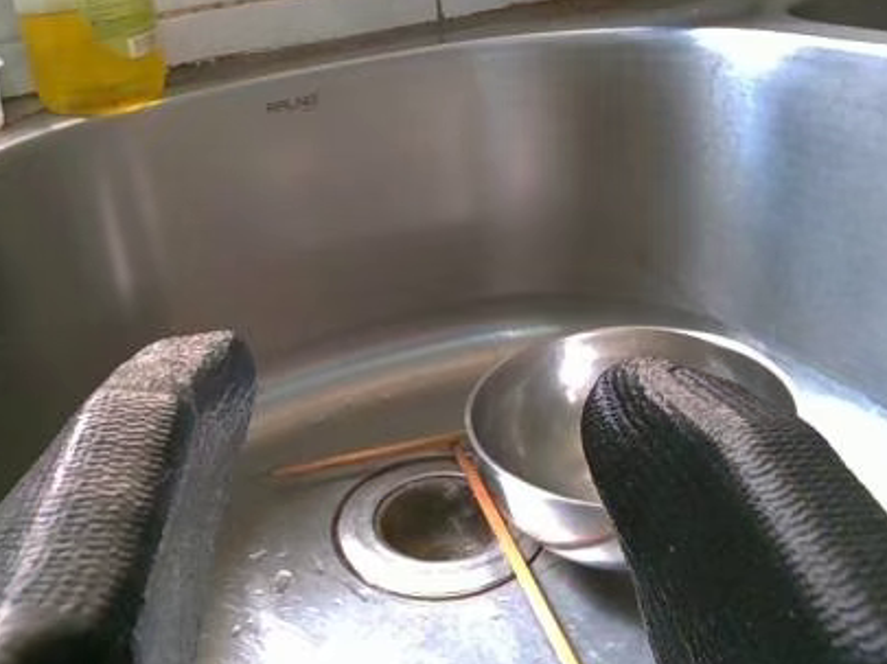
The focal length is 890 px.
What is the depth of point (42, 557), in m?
0.061
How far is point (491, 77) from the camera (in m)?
0.501
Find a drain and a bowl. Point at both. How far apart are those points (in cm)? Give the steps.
Drain: at (415, 540), depth ≈ 43.5 cm
Bowl: at (526, 404), depth ≈ 43.5 cm
Gap in the image plane ≈ 8.6 cm
Depth gap = 43.5 - 43.5 = 0.0 cm
Straight-line distance = √(gap in the image plane² + depth gap²) = √(8.6² + 0.0²) = 8.6 cm
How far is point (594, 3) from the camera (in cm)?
54.9
